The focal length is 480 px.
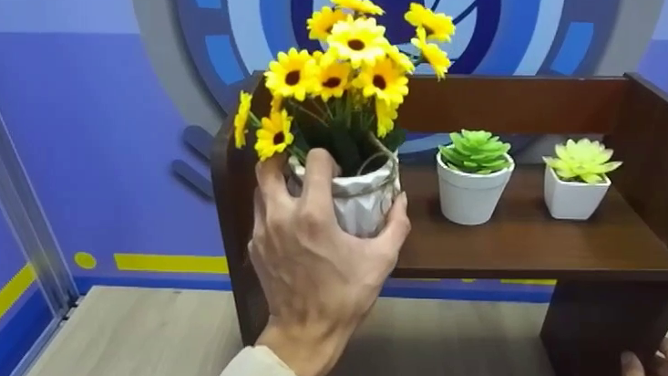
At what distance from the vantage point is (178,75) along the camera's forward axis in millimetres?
645

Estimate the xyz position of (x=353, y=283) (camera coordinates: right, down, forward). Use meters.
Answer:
(0.013, 0.064, 0.319)

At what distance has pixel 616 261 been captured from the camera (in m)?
0.421

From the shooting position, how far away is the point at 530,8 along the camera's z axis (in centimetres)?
56.7

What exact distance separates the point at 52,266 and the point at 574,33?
0.835 meters

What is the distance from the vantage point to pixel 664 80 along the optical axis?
591mm

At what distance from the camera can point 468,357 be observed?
68.3 cm

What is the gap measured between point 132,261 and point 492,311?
0.599 metres

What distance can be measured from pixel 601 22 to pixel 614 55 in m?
0.044

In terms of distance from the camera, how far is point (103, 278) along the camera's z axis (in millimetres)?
820

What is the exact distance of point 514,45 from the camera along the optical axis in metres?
0.592

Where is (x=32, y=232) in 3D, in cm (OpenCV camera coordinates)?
(-46.6, 7.0, 76.5)

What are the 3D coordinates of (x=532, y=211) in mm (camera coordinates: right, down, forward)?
(199, 24, 476)

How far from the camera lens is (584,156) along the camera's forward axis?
0.447 meters

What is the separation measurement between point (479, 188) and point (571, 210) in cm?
10.7

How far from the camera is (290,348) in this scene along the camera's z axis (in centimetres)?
30.5
